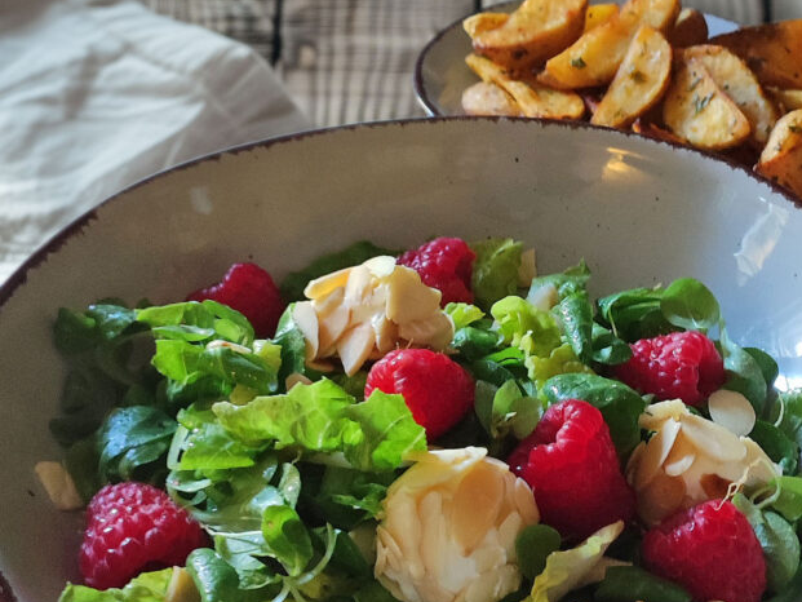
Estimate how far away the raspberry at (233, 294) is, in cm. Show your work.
Edge pixels: (195, 293), (273, 335)
Actual span: about 2.2 cm
Span in the image = sqrt((273 - 195)^2 + (335 - 293)^2) = 89 px
Focal length: about 2050 px
Depth = focal length * actual span / span in the image = 2050 * 2.2 / 89 = 50.7 cm
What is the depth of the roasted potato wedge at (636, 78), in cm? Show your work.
Edge pixels: (659, 31), (608, 128)
Actual span: about 3.0 cm
Span in the image = sqrt((659 - 608)^2 + (128 - 31)^2) = 110 px
Depth = focal length * actual span / span in the image = 2050 * 3.0 / 110 = 55.9 cm
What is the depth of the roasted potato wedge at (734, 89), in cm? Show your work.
Edge pixels: (688, 47), (767, 140)
Actual span: about 3.3 cm
Span in the image = sqrt((767 - 688)^2 + (140 - 47)^2) = 122 px
Depth = focal length * actual span / span in the image = 2050 * 3.3 / 122 = 55.5 cm
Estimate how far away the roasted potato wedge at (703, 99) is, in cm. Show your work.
Edge pixels: (678, 62), (741, 146)
Actual span: about 2.8 cm
Span in the image = sqrt((741 - 678)^2 + (146 - 62)^2) = 105 px
Depth = focal length * actual span / span in the image = 2050 * 2.8 / 105 = 54.7 cm
